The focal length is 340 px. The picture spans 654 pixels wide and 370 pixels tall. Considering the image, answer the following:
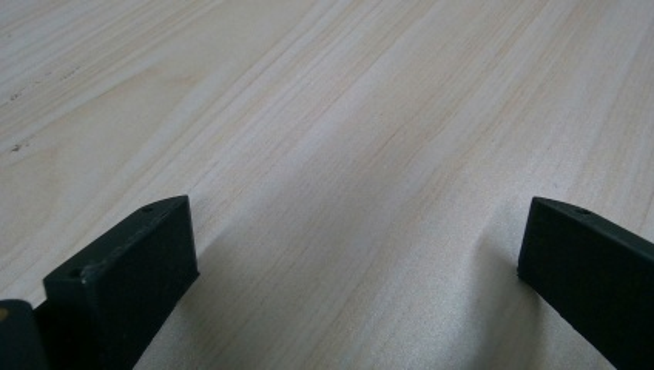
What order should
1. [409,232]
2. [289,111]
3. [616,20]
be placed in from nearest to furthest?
[409,232] → [289,111] → [616,20]

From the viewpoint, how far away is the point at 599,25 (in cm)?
14.5

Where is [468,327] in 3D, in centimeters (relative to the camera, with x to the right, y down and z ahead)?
(3.9, 3.9, 9.1)

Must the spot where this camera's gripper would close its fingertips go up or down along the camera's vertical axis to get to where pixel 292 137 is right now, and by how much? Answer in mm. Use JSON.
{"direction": "up", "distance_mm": 24}

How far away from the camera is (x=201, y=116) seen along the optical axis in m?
0.123

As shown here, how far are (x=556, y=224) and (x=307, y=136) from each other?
7.8cm

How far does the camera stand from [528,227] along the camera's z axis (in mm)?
84

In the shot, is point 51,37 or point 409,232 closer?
point 409,232

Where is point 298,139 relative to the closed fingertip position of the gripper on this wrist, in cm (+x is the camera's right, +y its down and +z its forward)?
(-2.0, -2.4, 0.5)

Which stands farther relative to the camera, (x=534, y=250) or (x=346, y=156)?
(x=346, y=156)

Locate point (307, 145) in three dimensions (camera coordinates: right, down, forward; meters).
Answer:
(-0.007, -0.014, 0.117)

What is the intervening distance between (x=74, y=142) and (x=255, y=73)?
2.73 inches

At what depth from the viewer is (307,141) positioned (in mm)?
118

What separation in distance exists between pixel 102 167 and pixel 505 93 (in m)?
0.149

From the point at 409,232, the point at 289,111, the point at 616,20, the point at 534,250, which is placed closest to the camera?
the point at 534,250

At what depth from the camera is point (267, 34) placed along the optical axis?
0.142 metres

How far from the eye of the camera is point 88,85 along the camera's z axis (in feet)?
0.425

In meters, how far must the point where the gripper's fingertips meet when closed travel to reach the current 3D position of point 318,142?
0.026

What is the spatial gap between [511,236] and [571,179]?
0.105 feet

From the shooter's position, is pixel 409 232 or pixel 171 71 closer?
pixel 409 232

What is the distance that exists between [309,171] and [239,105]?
39mm

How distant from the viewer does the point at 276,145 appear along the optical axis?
0.117 metres

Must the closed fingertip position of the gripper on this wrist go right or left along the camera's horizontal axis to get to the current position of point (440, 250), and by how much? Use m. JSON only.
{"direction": "right", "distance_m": 0.025}

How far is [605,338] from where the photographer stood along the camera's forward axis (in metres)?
0.065

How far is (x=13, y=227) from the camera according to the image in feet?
0.340

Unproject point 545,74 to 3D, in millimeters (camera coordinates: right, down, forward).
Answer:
(87, -44, 132)
